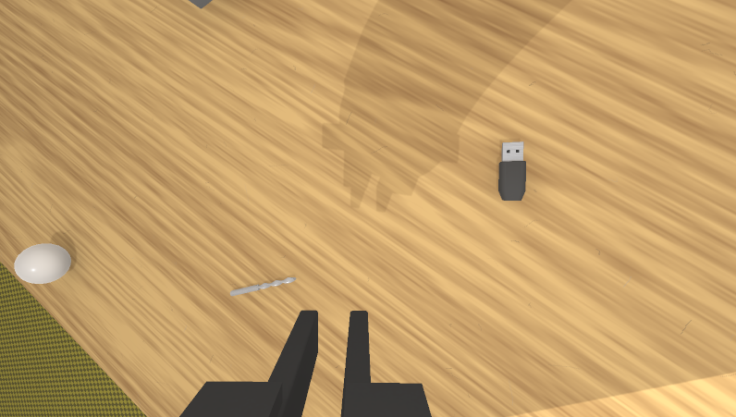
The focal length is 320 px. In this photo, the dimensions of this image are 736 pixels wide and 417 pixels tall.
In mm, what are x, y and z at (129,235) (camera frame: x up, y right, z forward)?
(-26, -232, 303)

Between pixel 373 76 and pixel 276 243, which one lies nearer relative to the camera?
pixel 373 76

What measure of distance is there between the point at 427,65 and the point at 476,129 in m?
0.06

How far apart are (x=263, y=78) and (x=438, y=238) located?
18.7 cm

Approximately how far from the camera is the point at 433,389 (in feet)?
0.75

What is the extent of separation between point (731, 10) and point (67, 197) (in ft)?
1.77

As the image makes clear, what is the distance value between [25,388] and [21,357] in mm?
166

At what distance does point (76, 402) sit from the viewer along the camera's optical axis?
1.50 m

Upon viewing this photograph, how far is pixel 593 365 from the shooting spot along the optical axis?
0.20m

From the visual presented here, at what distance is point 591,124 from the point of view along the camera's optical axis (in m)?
0.19

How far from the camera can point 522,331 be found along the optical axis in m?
0.21

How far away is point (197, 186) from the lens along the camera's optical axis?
0.28 meters

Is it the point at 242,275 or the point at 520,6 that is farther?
the point at 242,275

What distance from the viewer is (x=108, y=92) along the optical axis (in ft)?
0.98

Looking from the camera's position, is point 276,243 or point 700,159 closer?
point 700,159

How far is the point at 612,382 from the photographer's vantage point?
0.20 metres

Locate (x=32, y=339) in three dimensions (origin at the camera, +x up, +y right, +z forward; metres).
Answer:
(-0.660, -1.689, 1.567)

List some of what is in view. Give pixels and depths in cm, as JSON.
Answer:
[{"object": "USB stick", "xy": [512, 172], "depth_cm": 19.7}, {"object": "ball", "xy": [42, 263], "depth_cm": 29.7}]
